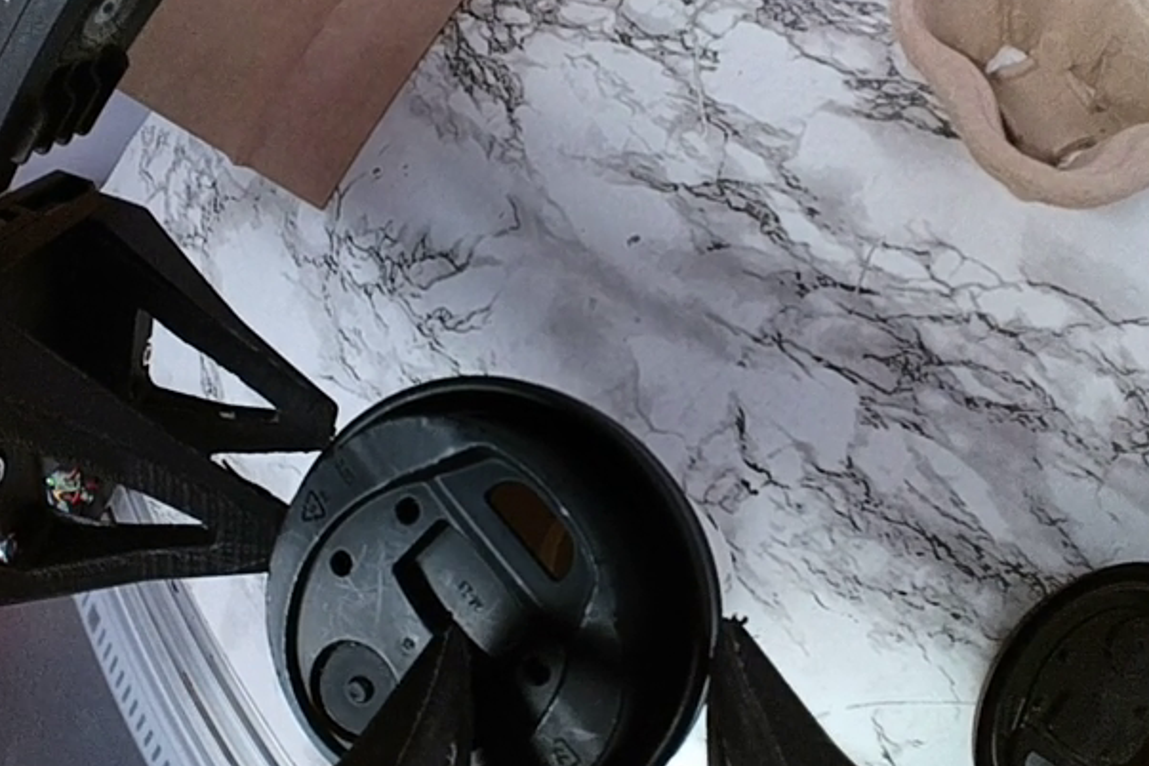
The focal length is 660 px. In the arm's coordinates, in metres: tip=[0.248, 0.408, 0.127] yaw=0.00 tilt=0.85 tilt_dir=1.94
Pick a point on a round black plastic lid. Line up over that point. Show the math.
Round black plastic lid: pixel (1096, 696)
Spot straight below the gripper: (590, 661)
Offset right in the image ≈ 0.120 m
Offset up in the image ≈ -0.046 m
Image right, in the arm's axes = (cos(yaw), sin(yaw)) = (cos(0.00), sin(0.00)) = (1.000, 0.000)
Image up, in the arm's axes = (-sin(yaw), cos(yaw)) = (0.000, 1.000)
Move = offset right · image right + offset up · image up = 0.120 · (1.000, 0.000) + (-0.046) · (0.000, 1.000) = (0.120, -0.046) m
New position = tip + move = (0.248, 0.408) + (0.120, -0.046) = (0.368, 0.362) m
Length of the move = √(0.120² + (-0.046)²) = 0.129 m
Lined up to begin with (within 0.02 m)? 0.129 ≥ 0.02, so no
